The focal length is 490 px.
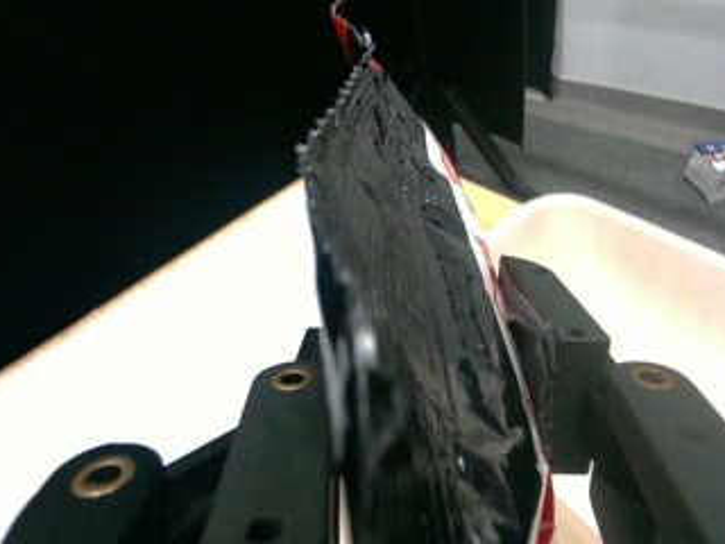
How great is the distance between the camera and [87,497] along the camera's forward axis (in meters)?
0.06

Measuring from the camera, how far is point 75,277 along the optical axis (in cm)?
55.7

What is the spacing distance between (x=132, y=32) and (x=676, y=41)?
137.0cm

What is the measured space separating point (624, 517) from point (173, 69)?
602 millimetres

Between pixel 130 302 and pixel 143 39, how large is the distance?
0.29m

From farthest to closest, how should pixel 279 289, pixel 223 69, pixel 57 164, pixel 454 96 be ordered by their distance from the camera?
pixel 454 96 → pixel 223 69 → pixel 57 164 → pixel 279 289

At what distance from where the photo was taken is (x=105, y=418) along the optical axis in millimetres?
344

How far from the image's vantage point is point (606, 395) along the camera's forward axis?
69mm

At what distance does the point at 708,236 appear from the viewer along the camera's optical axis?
3.572ft

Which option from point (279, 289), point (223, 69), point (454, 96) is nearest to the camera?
point (279, 289)

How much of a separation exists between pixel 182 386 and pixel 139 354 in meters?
0.06

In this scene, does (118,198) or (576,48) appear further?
(576,48)

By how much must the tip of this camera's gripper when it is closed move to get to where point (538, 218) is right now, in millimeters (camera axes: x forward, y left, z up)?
(140, -75, 34)

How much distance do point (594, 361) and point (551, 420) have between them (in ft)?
0.04

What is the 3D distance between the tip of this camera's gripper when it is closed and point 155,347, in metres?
0.32

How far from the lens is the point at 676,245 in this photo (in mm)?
204

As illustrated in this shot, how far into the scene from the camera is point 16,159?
49.2 centimetres

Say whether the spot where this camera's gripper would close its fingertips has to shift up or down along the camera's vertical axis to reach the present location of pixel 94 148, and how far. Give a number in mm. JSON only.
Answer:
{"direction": "up", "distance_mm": 135}

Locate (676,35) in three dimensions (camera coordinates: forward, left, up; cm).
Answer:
(125.5, -84.4, 63.8)

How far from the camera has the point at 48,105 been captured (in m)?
0.49

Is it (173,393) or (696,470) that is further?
(173,393)

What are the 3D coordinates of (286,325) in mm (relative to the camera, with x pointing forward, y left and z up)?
(365, 55, -39)

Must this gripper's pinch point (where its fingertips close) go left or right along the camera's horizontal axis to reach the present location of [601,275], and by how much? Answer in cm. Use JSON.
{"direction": "right", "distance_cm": 11.0}

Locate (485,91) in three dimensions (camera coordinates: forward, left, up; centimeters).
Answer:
(122.5, -31.4, 45.7)

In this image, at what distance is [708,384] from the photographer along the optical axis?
230 millimetres

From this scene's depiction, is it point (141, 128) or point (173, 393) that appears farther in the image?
point (141, 128)

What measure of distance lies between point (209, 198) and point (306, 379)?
59.5 centimetres
